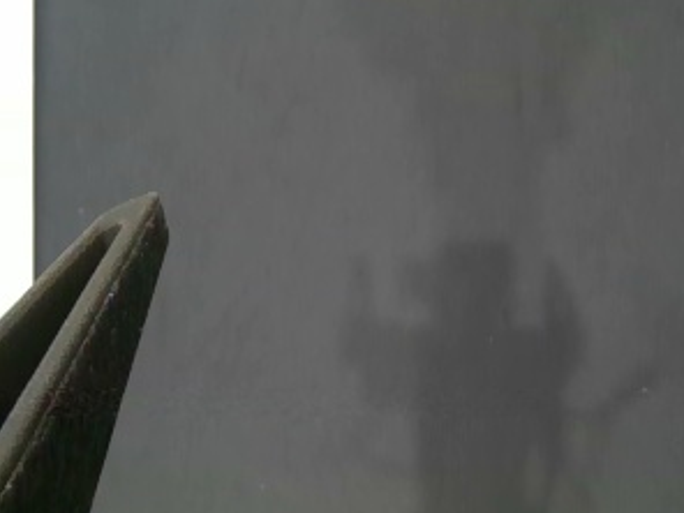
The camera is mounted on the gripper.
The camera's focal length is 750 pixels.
* **pixel (553, 128) / pixel (176, 195) distance (metres):** 0.22
* **farther object (pixel (380, 336) | pixel (75, 370)):** pixel (380, 336)
* **camera-to-pixel (553, 128) distance (metres):** 0.41
* **direct distance pixel (75, 370)–pixel (380, 336) (metres):** 0.35
* **measured depth of pixel (250, 142) (metres):** 0.44
